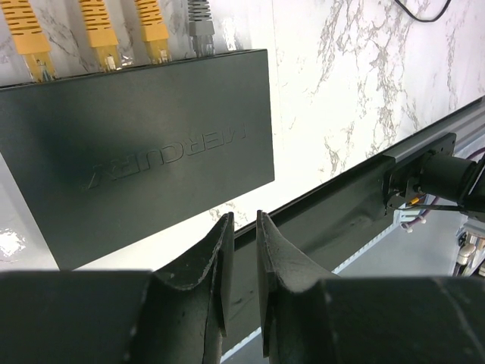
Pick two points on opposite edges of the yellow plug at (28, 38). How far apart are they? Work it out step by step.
True span ≈ 1.2 cm
Edge pixels: (15, 45), (41, 32)
Span in the image = √((41 - 15)² + (45 - 32)²) = 29 px
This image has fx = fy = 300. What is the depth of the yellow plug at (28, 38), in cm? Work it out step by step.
Depth = focal length · true span / span in the image = 300 · 1.2 / 29 = 12.4 cm
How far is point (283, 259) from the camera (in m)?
0.091
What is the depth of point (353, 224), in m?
0.385
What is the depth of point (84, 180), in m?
0.156
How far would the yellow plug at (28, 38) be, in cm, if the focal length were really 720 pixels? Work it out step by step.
Depth = focal length · true span / span in the image = 720 · 1.2 / 29 = 29.8 cm
